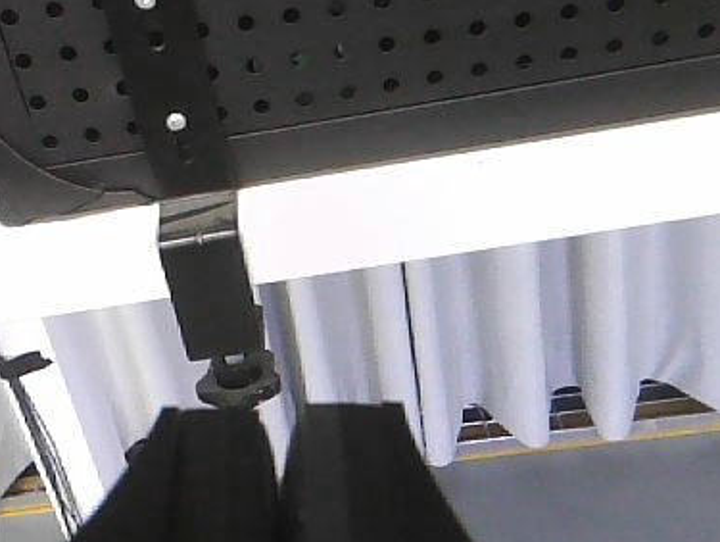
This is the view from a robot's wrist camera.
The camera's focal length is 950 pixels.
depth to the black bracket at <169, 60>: 13 in
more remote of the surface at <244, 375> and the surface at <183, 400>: the surface at <183, 400>
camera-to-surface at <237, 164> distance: 14 in
